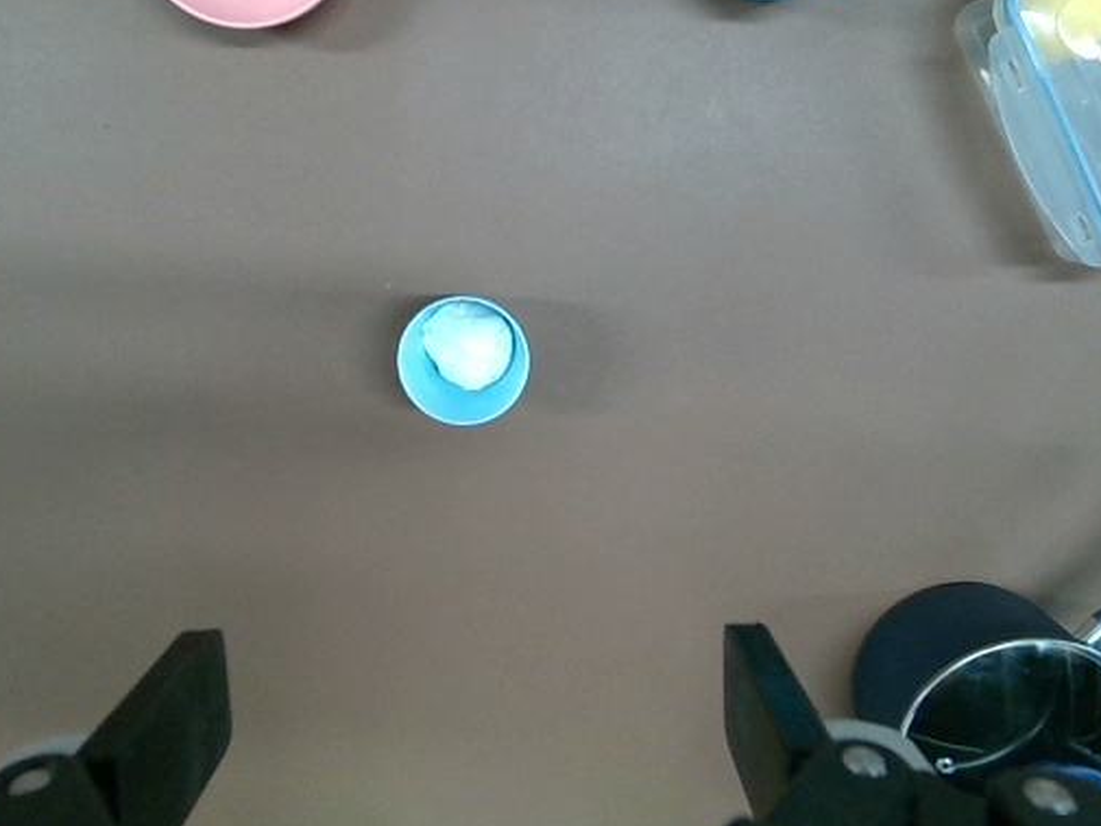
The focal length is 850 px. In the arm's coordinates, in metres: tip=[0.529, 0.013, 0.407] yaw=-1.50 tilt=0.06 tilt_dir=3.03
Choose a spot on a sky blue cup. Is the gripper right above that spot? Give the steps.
Sky blue cup: at (445, 402)
Where the gripper would land: (519, 315)
Gap right in the picture: about -0.046 m
Gap up in the picture: about -0.048 m
Picture right, in the arm's axes = (cos(yaw), sin(yaw)) = (cos(-1.50), sin(-1.50)) = (0.071, -0.997)
Picture up, in the arm's axes = (-sin(yaw), cos(yaw)) = (0.997, 0.071)
Move = gap right * picture right + gap up * picture up = -0.046 * (0.071, -0.997) + (-0.048) * (0.997, 0.071) = (-0.051, 0.042) m
Goal = tip + move = (0.529, 0.013) + (-0.051, 0.042) = (0.478, 0.055) m
Distance to move = sqrt((-0.051)^2 + 0.042^2) = 0.066 m
Lined up (within 0.02 m)? 0.066 >= 0.02, so no
